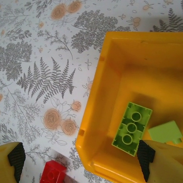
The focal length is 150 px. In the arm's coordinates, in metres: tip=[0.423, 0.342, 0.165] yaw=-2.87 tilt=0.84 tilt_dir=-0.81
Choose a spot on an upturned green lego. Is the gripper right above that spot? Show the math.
Upturned green lego: pixel (132, 128)
Spot straight below the gripper: (122, 140)
Offset right in the image ≈ 0.013 m
Offset up in the image ≈ 0.014 m
Image right, in the arm's axes = (cos(yaw), sin(yaw)) = (cos(-2.87), sin(-2.87)) = (-0.963, -0.268)
Image up, in the arm's axes = (-sin(yaw), cos(yaw)) = (0.268, -0.963)
Move = offset right × image right + offset up × image up = 0.013 × (-0.963, -0.268) + 0.014 × (0.268, -0.963) = (-0.009, -0.017) m
Goal = tip + move = (0.423, 0.342) + (-0.009, -0.017) = (0.414, 0.325) m
Distance to move = √((-0.009)² + (-0.017)²) = 0.019 m
Lined up (within 0.02 m)? 0.019 < 0.02, so yes
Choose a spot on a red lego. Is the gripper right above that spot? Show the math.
Red lego: pixel (53, 173)
Spot straight below the gripper: (122, 140)
Offset right in the image ≈ -0.117 m
Offset up in the image ≈ -0.051 m
Image right, in the arm's axes = (cos(yaw), sin(yaw)) = (cos(-2.87), sin(-2.87)) = (-0.963, -0.268)
Image up, in the arm's axes = (-sin(yaw), cos(yaw)) = (0.268, -0.963)
Move = offset right × image right + offset up × image up = -0.117 × (-0.963, -0.268) + (-0.051) × (0.268, -0.963) = (0.099, 0.080) m
Goal = tip + move = (0.423, 0.342) + (0.099, 0.080) = (0.522, 0.422) m
Distance to move = √(0.099² + 0.080²) = 0.127 m
Lined up (within 0.02 m)? 0.127 ≥ 0.02, so no
